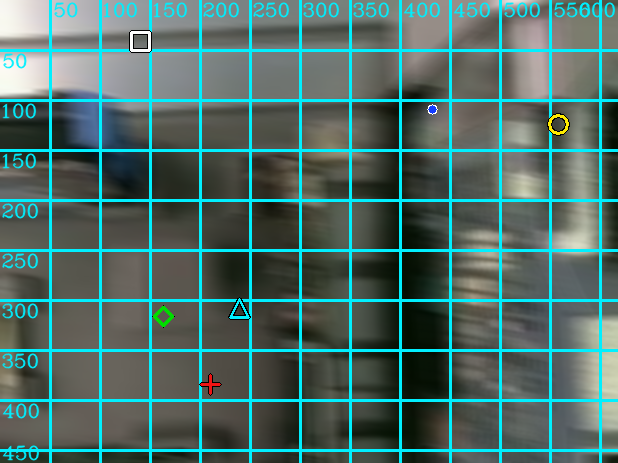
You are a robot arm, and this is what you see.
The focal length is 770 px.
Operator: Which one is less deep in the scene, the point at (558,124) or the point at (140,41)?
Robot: point at (558,124)
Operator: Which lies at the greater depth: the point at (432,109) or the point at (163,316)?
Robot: point at (432,109)
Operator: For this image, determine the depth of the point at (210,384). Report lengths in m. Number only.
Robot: 0.366
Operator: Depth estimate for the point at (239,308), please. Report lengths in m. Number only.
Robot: 0.369
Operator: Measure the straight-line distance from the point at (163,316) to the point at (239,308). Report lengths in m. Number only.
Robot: 0.139
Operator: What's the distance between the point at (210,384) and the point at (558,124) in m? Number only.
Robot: 0.205
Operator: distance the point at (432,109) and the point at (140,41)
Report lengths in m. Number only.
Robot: 0.149
